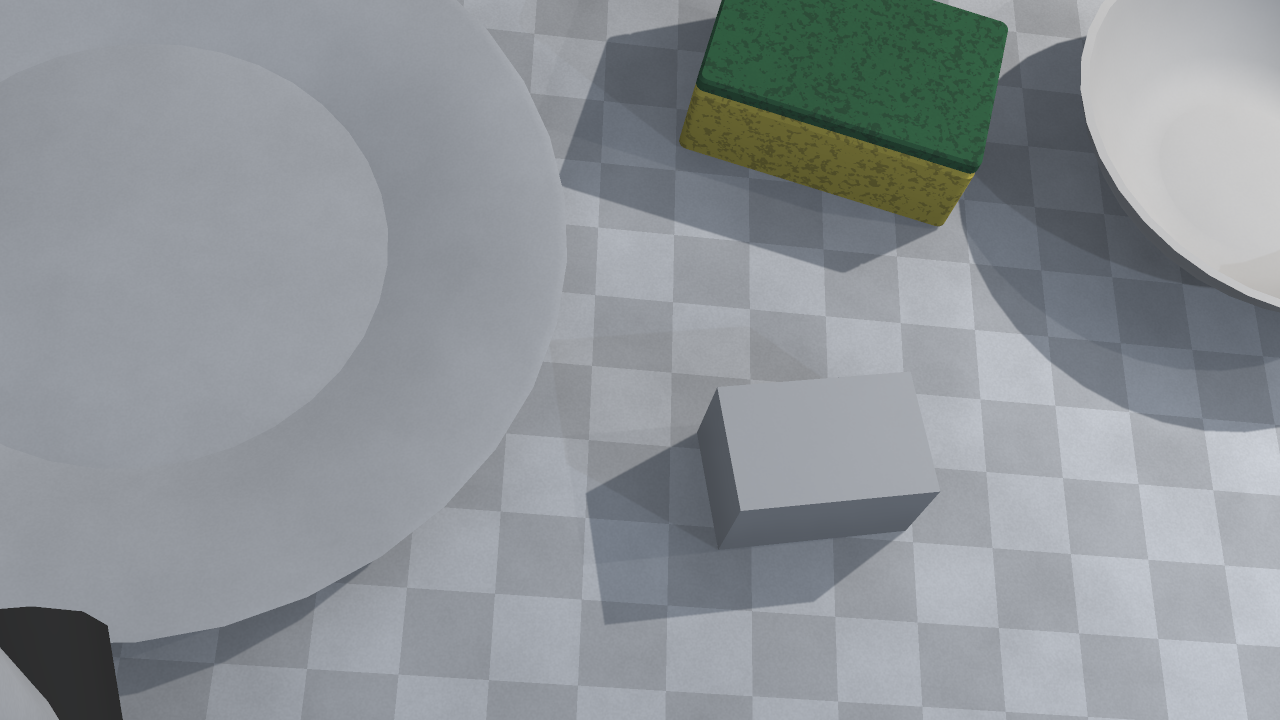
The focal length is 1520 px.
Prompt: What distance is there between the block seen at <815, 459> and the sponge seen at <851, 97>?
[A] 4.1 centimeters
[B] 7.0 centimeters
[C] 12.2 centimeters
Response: [C] 12.2 centimeters

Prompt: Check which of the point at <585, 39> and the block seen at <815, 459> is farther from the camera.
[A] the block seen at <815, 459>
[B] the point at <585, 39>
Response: [B] the point at <585, 39>

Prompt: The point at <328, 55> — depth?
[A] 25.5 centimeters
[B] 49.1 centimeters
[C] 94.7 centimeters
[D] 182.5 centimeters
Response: [B] 49.1 centimeters

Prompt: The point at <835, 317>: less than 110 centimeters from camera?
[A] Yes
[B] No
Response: [A] Yes

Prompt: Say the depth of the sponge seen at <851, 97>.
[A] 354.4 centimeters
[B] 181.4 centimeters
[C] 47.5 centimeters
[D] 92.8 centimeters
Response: [C] 47.5 centimeters

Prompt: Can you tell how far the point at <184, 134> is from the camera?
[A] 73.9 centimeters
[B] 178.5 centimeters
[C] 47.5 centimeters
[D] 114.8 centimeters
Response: [C] 47.5 centimeters

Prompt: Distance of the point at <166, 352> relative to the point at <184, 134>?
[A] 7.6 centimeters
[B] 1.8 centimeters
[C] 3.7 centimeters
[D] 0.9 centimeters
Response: [A] 7.6 centimeters

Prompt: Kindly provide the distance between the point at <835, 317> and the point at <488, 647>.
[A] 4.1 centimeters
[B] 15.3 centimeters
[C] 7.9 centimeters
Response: [B] 15.3 centimeters

